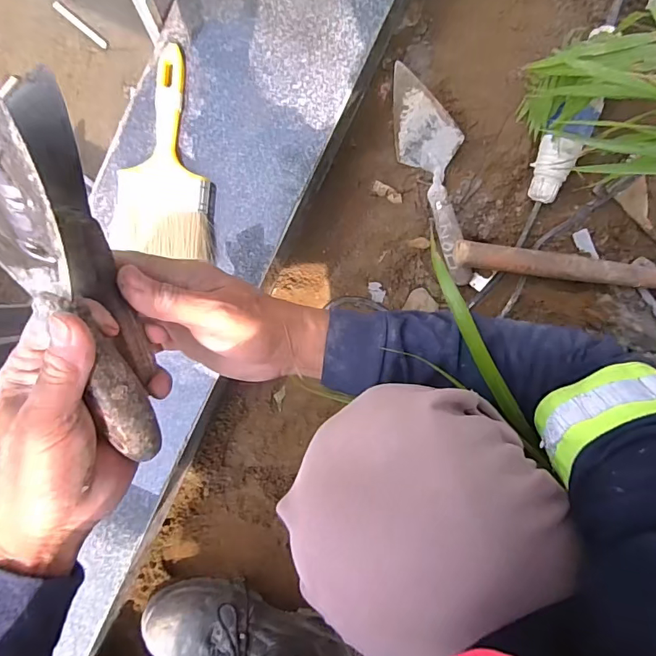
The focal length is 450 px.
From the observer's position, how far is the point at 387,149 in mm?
595

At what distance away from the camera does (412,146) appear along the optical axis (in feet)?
1.860

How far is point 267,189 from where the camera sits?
1.675ft

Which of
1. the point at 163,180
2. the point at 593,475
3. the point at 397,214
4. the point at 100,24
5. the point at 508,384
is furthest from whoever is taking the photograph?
the point at 100,24

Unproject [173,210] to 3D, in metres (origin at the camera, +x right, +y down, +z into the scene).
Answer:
(-0.164, -0.127, 0.492)

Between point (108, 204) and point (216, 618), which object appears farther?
point (216, 618)

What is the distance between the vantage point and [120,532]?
556mm

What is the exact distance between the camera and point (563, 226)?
59.0 centimetres

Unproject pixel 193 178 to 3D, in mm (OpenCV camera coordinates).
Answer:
(-144, -162, 493)

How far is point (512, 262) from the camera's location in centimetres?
54.3

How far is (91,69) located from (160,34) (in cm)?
131.8

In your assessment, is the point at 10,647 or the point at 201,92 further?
the point at 201,92

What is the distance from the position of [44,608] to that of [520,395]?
0.304 meters

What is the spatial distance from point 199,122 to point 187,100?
26mm

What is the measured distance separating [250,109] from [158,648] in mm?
688

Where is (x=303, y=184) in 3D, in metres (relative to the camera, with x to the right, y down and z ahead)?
(-0.026, -0.164, 0.510)

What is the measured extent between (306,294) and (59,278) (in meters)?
0.407

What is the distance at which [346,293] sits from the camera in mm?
606

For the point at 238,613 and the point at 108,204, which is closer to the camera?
the point at 108,204

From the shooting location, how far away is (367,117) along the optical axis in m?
0.600

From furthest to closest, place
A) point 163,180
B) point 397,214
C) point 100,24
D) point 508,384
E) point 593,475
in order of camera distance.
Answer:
point 100,24 → point 397,214 → point 163,180 → point 508,384 → point 593,475

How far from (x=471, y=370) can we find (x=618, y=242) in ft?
1.405

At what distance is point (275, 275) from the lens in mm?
614
